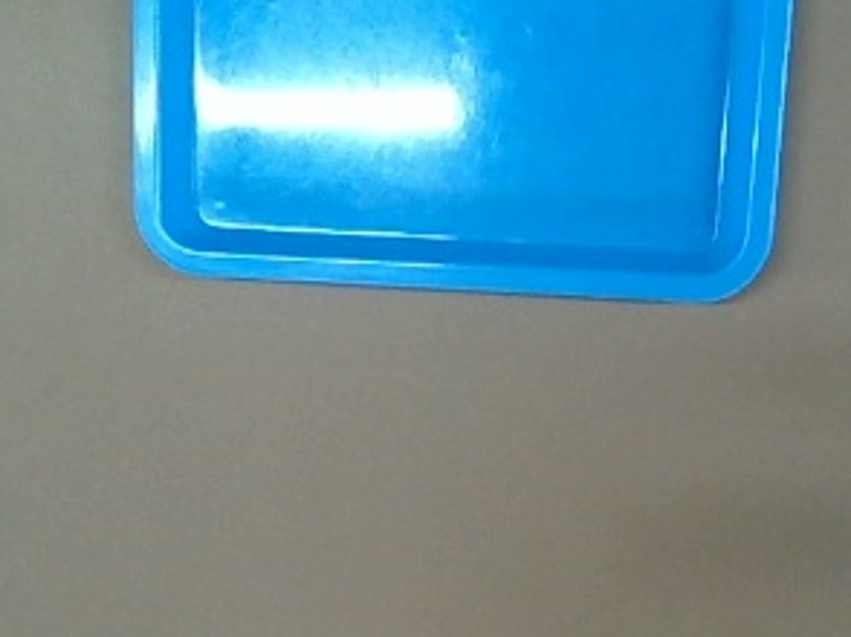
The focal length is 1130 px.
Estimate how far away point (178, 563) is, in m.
0.646
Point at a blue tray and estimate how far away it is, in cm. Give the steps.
Location: (467, 267)
Endpoints: (135, 10), (792, 30)
Size in pixels = √((792 − 135)² + (30 − 10)²) = 657 px
Actual size ≈ 33.3 cm
Distance from the camera = focal length × actual size ÷ size in pixels = 1130 × 33.3 ÷ 657 = 57.3 cm
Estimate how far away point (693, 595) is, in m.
0.636
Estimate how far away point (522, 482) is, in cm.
62.9
